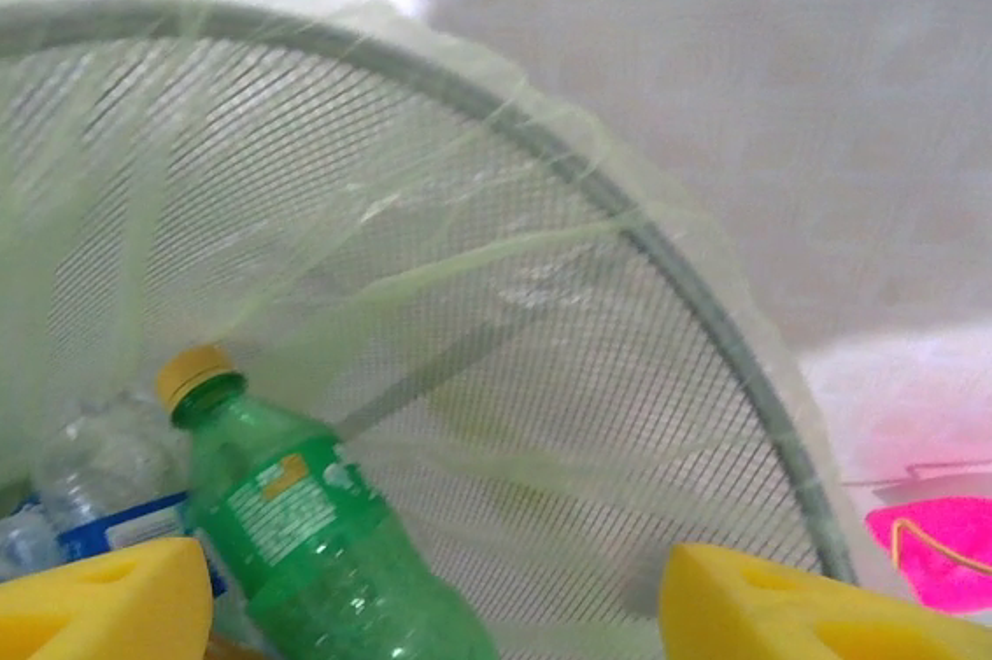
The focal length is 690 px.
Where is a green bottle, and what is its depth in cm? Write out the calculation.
Pixel: (326, 583)
Endpoints: (245, 596), (377, 492)
Size in pixels = sqrt((377 - 245)^2 + (596 - 492)^2) = 168 px
Actual size ≈ 5.4 cm
Depth = focal length * actual size / size in pixels = 690 * 5.4 / 168 = 22.2 cm
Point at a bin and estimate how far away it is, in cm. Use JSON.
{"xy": [537, 296], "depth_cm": 22.4}
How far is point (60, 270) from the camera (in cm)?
16.6
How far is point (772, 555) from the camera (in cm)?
20.4
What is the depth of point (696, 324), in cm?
20.7
